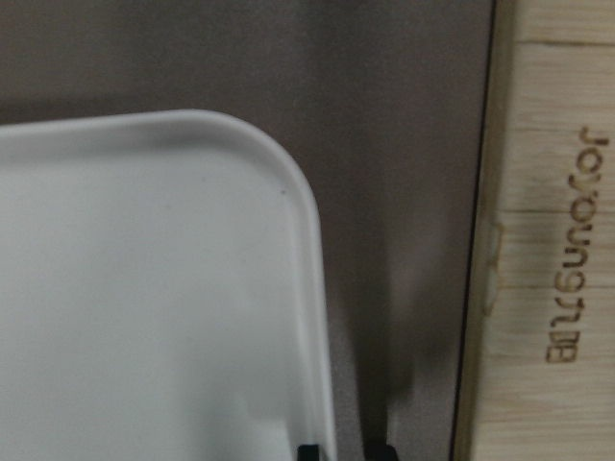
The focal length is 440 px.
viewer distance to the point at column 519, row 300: 13 cm
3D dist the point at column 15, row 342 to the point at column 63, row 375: 2 cm
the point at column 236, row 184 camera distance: 13 cm
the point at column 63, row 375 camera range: 14 cm
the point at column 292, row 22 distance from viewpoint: 13 cm
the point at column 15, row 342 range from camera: 14 cm
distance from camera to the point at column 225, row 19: 13 cm
